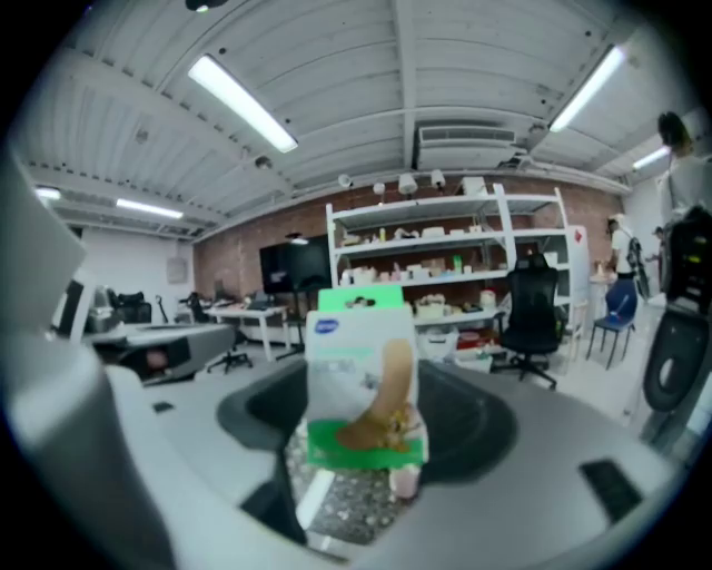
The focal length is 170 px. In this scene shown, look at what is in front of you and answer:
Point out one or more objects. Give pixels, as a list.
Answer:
- package (362, 379)

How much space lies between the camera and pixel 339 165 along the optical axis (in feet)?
7.54

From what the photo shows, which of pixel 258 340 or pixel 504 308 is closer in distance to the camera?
pixel 504 308

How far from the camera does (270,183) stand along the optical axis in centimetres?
218.2

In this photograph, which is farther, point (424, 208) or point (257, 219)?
point (257, 219)

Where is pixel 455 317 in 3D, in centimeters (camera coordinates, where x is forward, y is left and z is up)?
(154.5, -96.7, -37.0)

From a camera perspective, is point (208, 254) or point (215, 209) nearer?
point (215, 209)

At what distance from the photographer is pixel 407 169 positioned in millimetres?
2173

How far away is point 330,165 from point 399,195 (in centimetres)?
116.4

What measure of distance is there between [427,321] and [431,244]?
3.075ft

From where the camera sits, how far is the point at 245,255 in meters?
2.97

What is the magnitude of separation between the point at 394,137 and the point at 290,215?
203.6 cm

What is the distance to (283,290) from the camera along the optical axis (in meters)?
2.22

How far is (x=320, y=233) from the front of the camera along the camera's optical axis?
2567 mm

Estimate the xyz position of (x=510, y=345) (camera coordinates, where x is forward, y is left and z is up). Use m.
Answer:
(1.028, -1.202, -0.516)

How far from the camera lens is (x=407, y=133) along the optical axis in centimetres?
150.7

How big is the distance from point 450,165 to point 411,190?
0.91 m

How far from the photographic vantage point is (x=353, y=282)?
1921 mm
